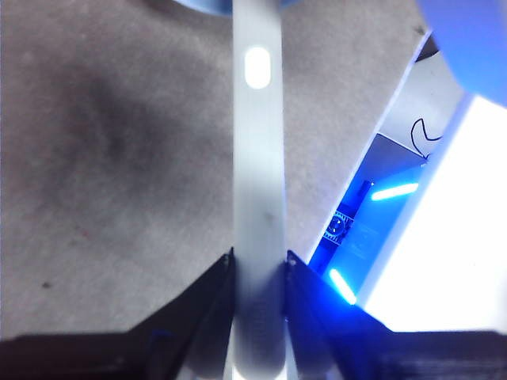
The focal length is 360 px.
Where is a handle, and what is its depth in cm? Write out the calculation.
Location: (258, 199)
Opposite edges: (232, 190), (284, 189)
Span in the image = √((284 - 232)² + (190 - 189)²) = 52 px
True span ≈ 1.7 cm
Distance from the camera = focal length · true span / span in the image = 360 · 1.7 / 52 = 11.8 cm
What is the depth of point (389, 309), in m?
0.260
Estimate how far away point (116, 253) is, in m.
0.252
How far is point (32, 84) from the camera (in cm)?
25.2
